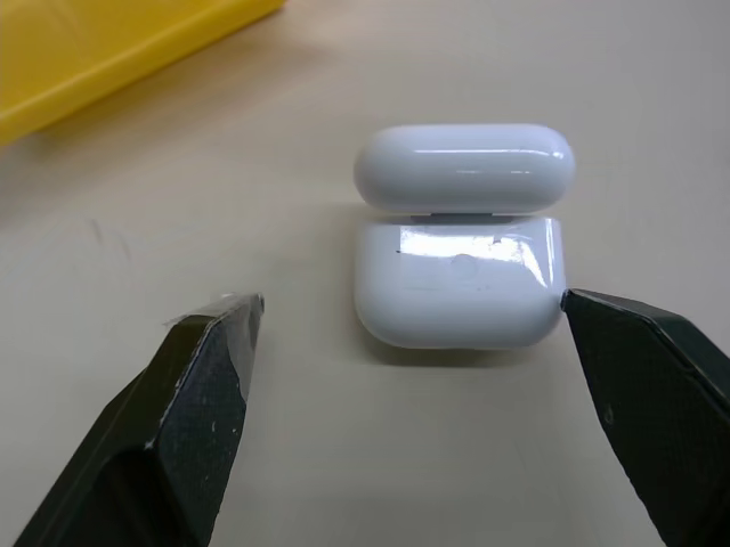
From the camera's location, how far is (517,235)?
106mm

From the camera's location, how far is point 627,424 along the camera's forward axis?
7.6cm

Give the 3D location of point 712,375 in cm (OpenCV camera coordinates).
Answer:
(4.9, 1.4, 6.1)

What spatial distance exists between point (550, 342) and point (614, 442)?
0.04m

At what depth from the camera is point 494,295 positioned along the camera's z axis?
3.97 inches

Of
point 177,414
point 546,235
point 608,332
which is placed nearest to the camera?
point 177,414

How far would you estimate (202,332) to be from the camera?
72mm

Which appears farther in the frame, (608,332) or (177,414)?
(608,332)

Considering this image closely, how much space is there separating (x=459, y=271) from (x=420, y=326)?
15mm

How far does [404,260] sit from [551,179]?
3.7cm

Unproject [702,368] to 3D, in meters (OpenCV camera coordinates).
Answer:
(0.048, 0.013, 0.062)

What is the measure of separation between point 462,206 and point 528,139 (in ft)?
0.07

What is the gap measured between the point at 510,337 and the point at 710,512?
0.05 meters

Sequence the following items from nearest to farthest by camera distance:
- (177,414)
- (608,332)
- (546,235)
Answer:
(177,414)
(608,332)
(546,235)

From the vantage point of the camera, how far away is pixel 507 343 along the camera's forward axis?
4.07 inches

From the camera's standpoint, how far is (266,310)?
0.409 feet

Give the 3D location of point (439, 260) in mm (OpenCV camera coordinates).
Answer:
(18, -4, 105)

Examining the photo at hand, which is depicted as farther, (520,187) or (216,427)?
(520,187)

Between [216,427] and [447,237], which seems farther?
[447,237]

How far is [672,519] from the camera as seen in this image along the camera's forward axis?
0.07m

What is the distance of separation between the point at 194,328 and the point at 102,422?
0.74 inches

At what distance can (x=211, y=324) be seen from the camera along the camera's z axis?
0.07 metres

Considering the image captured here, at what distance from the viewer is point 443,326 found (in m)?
0.10
